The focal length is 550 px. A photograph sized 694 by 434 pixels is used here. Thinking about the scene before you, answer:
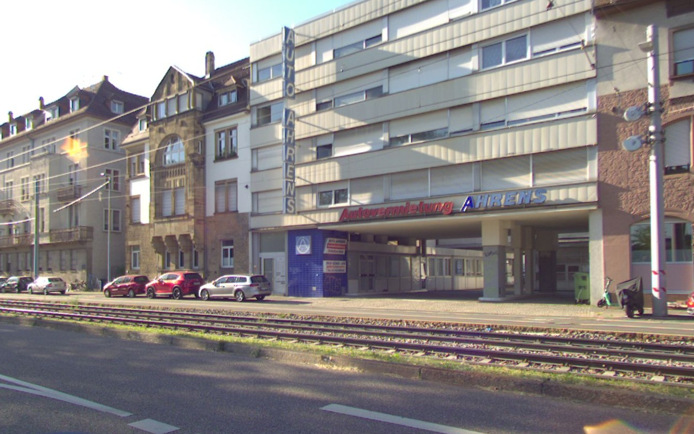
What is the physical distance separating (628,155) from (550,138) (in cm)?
298

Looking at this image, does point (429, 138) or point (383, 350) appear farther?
point (429, 138)

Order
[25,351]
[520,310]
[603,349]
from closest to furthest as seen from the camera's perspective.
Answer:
[25,351] → [603,349] → [520,310]

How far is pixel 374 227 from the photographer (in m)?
30.7

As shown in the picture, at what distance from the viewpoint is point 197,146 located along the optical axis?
3778cm

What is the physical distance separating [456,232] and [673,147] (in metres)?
13.6

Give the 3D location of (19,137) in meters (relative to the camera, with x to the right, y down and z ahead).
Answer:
(-34.47, -8.33, 54.59)

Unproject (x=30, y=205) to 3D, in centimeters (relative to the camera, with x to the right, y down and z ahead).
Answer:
(-3103, -126, 5071)

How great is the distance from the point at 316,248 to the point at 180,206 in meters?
11.9

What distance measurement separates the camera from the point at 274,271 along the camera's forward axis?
3407cm

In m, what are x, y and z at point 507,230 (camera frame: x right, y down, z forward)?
(7.86, 0.70, 29.05)

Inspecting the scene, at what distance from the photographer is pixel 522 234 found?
31.6 metres

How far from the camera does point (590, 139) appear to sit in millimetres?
24749

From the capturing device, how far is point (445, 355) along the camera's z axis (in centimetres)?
1077

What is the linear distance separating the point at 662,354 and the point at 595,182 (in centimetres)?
1517

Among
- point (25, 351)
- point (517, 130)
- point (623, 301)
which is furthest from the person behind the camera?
point (517, 130)

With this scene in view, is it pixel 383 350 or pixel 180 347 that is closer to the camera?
pixel 180 347

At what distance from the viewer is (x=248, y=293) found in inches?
1139

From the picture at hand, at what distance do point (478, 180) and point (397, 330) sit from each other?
553 inches

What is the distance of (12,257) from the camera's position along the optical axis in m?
54.2

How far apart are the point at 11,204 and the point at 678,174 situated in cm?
5752

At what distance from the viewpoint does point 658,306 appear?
22.8 metres

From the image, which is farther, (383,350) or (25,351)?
(383,350)
